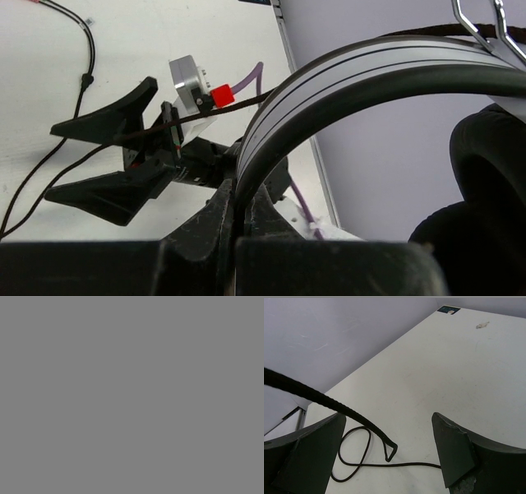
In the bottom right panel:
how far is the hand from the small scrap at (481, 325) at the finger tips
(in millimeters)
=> It measures 417 millimeters.
